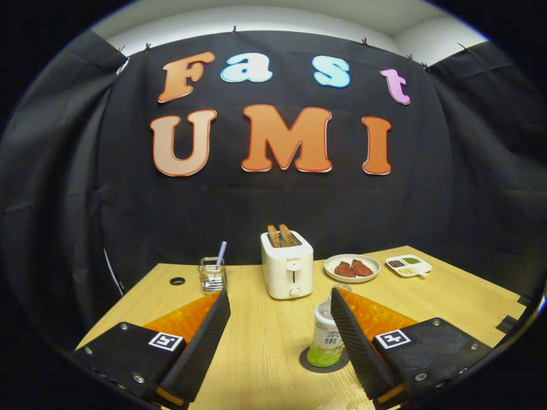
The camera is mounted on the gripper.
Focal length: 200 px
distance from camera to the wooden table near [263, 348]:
28 cm
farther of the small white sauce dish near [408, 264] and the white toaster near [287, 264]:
the small white sauce dish
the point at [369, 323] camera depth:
8 cm
